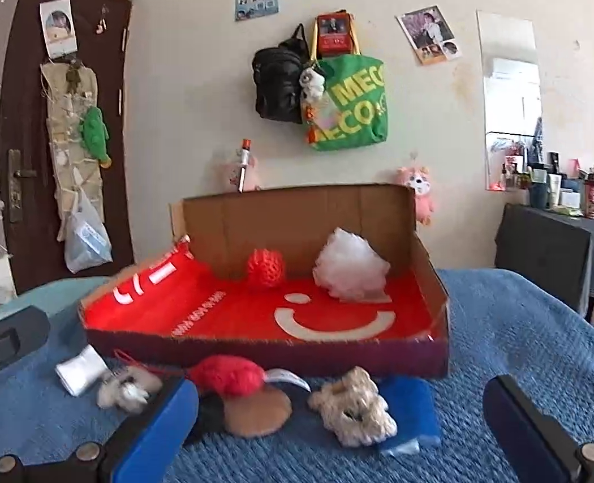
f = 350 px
What depth does the camera see the surface at (223,38) at? Spell it out.
One hundred forty-three centimetres

quick check: the surface at (365,427) or the surface at (99,255) closer to cam?
The surface at (365,427)

What's the camera depth reading for the surface at (253,62)? Spell it out.
One hundred twenty-two centimetres

